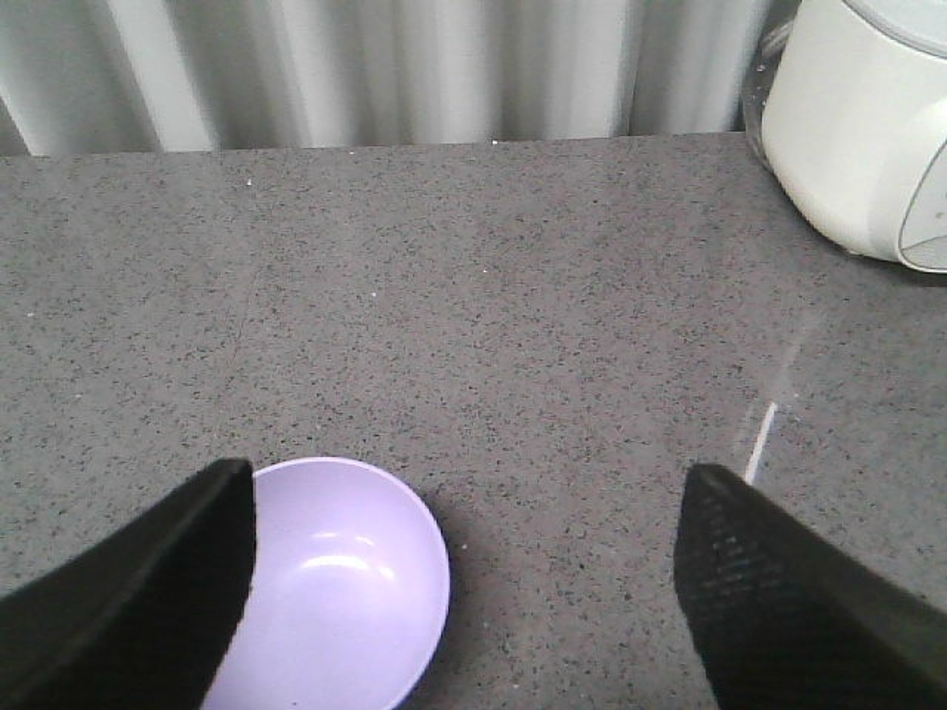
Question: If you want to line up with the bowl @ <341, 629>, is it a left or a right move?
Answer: Left

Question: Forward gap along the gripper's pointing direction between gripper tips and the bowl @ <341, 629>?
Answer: 187 millimeters

